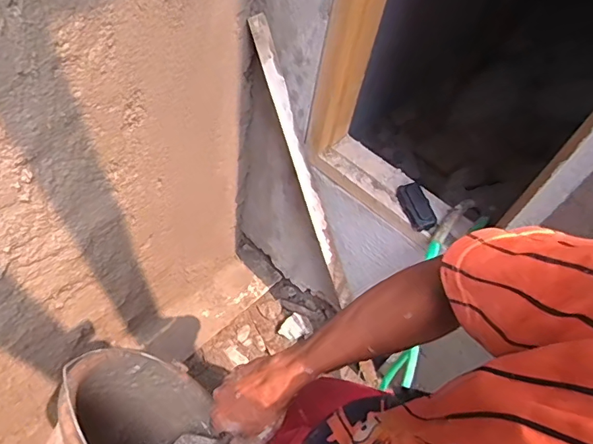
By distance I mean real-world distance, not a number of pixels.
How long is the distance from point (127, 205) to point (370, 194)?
0.549m

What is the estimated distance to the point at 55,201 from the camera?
83.3 centimetres

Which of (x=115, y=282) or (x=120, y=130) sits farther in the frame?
(x=115, y=282)

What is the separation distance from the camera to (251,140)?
1240 millimetres

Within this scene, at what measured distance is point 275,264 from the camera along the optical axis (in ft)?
5.423

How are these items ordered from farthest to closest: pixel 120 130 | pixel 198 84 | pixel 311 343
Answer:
pixel 198 84, pixel 120 130, pixel 311 343

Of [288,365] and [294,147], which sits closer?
[288,365]

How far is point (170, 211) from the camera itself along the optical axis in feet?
3.912

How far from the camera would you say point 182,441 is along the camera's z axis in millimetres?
575

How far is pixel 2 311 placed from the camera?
2.986ft

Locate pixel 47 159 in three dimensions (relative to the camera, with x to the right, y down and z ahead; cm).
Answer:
(-42.4, -10.7, 76.1)

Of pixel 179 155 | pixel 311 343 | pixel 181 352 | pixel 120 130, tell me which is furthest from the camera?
pixel 181 352

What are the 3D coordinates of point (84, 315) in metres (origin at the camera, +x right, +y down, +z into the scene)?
(-0.547, 0.242, 1.159)

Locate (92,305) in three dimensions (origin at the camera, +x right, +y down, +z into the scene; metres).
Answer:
(-0.528, 0.217, 1.163)

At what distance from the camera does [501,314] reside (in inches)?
13.01

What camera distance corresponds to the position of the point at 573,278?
0.283 meters

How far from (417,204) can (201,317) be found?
0.878 metres

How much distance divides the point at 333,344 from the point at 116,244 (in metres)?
0.759

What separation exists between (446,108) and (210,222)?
3.934 ft

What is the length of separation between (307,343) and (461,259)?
0.659ft

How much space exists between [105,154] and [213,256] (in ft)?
2.518

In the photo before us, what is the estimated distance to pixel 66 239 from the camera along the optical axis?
3.001ft

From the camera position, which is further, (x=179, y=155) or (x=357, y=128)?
(x=357, y=128)
